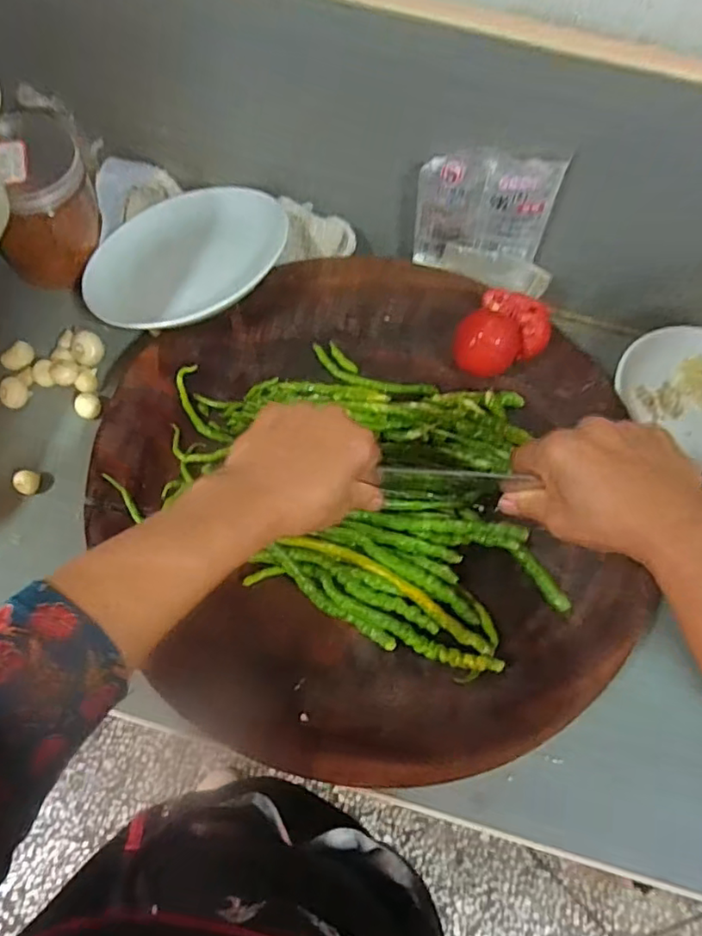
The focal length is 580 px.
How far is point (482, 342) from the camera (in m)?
0.45
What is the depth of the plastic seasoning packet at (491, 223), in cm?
46.9
